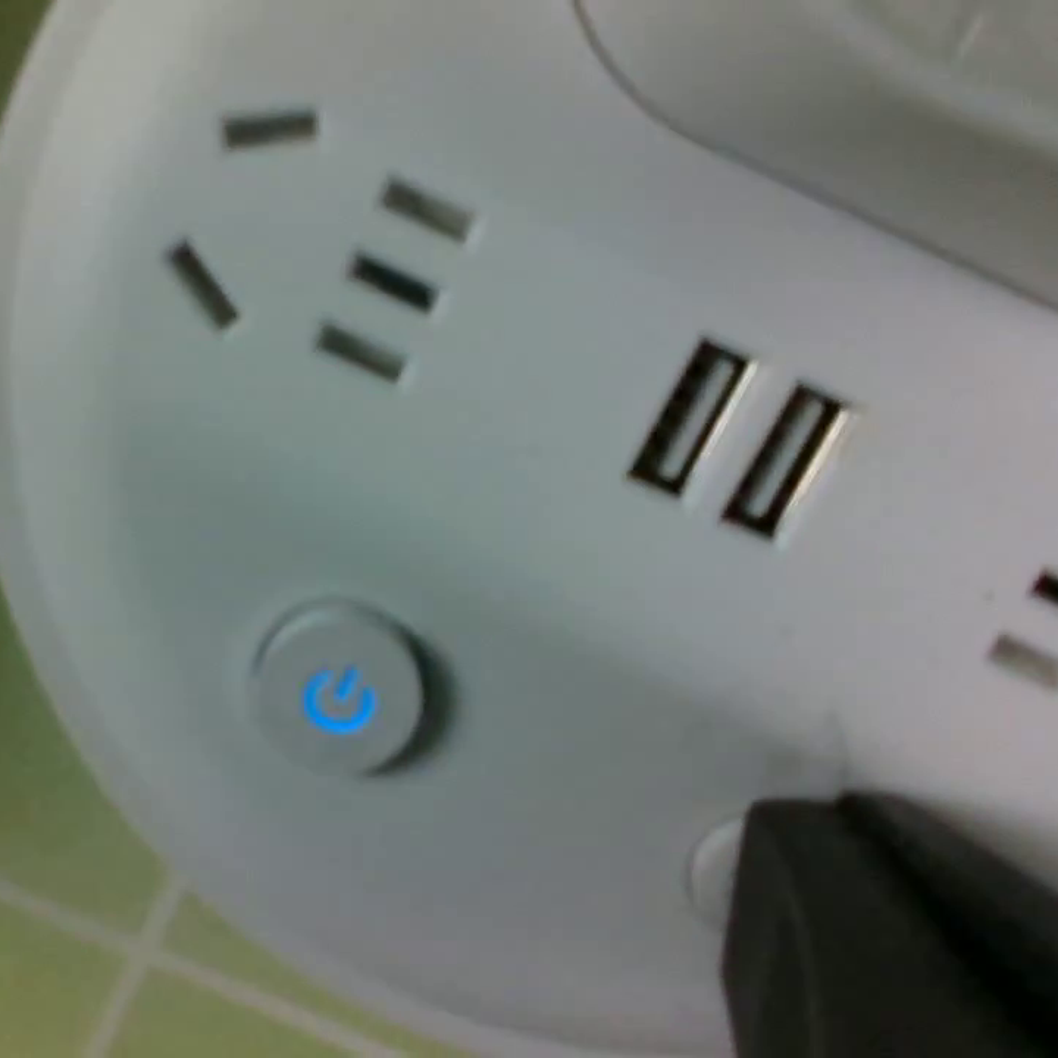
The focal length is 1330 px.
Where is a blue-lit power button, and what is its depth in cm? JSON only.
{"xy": [338, 703], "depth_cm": 11.8}
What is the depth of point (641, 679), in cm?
11.7
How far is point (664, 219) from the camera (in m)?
0.10
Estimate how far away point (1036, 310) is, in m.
0.11
